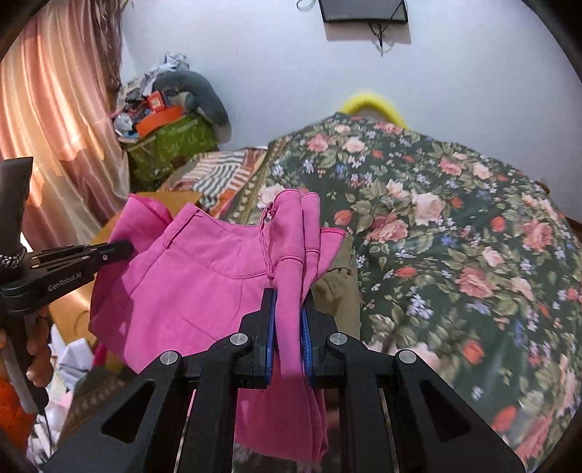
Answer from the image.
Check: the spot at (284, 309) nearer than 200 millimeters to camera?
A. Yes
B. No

A

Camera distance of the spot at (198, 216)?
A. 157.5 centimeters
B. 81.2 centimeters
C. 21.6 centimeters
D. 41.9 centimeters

C

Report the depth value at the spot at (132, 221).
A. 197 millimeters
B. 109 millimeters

A

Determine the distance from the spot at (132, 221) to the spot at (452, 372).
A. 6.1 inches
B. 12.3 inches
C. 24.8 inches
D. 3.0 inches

B

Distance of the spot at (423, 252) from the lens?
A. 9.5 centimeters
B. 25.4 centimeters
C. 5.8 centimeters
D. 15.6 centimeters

B

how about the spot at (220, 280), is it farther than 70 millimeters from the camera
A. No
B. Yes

B

